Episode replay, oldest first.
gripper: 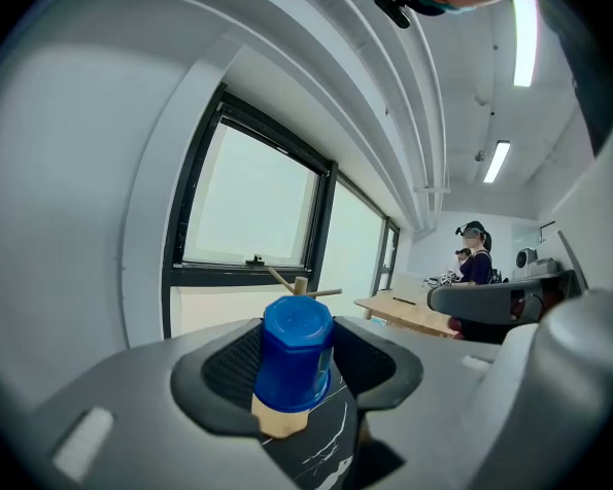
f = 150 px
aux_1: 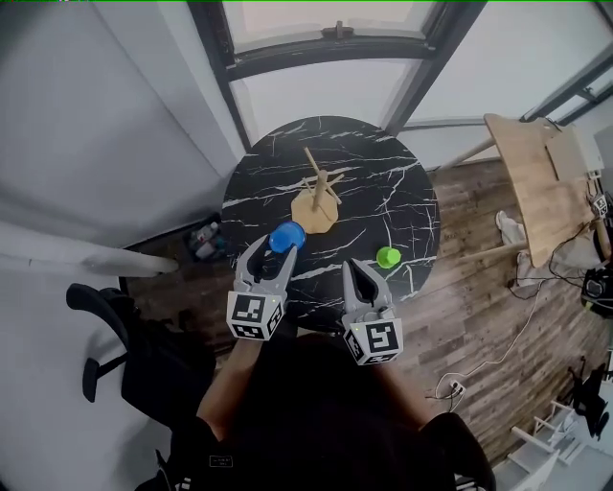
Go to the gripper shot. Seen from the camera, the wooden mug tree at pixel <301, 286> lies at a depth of 26 centimeters.
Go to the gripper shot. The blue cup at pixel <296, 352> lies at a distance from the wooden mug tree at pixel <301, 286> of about 17 centimeters.
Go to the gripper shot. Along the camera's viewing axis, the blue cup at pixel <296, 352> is 9 centimeters out.
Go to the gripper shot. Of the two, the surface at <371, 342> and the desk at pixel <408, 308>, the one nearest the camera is the surface at <371, 342>.
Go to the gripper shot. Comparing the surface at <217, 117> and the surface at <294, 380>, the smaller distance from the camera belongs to the surface at <294, 380>.
